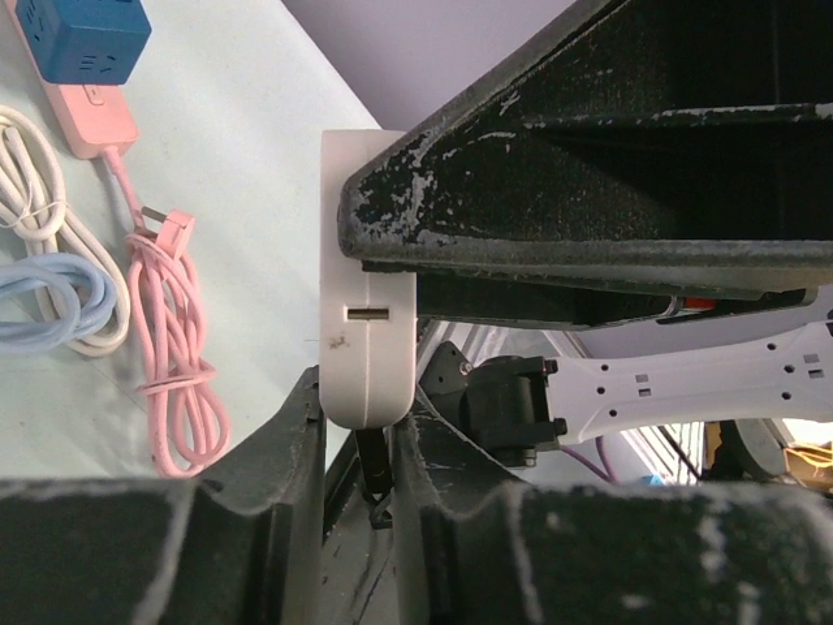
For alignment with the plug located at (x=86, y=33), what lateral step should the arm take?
6.9 in left.
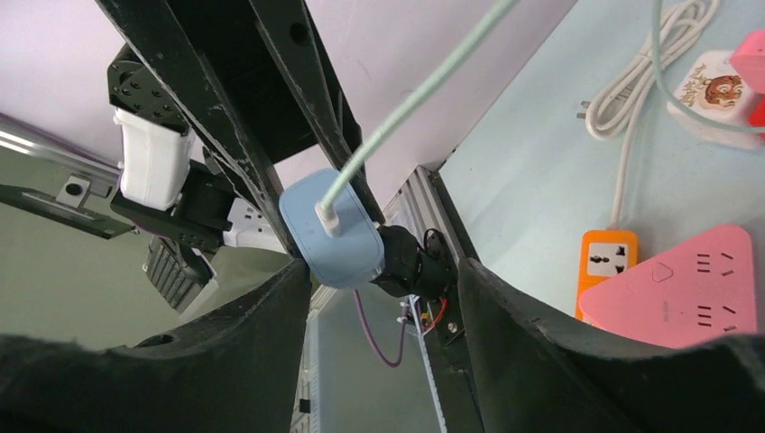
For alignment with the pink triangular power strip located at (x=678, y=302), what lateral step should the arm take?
9.1 in right.
